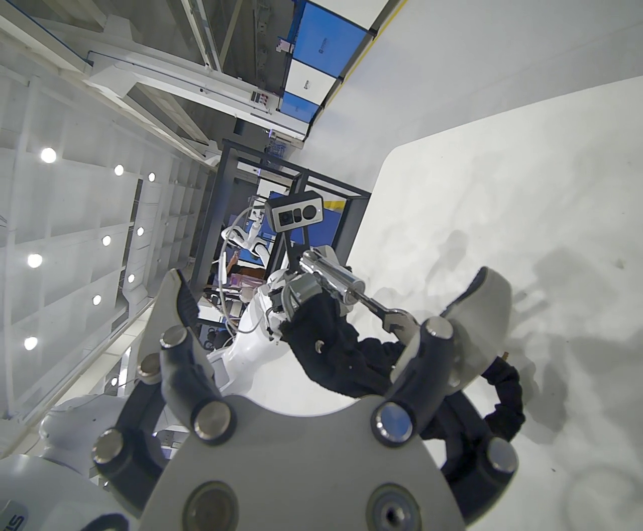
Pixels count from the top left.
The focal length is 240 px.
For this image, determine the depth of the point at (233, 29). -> The z-distance from the camera to the point at (233, 29) is 500.8 cm.
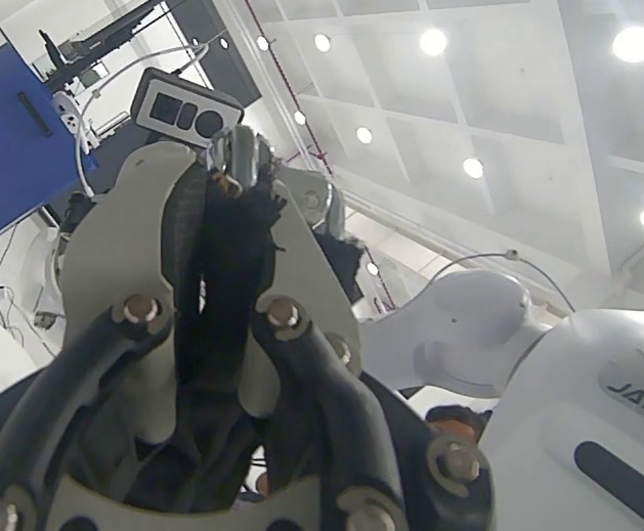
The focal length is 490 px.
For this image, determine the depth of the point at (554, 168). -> The z-distance from the camera to the point at (554, 168) is 501.5 cm.
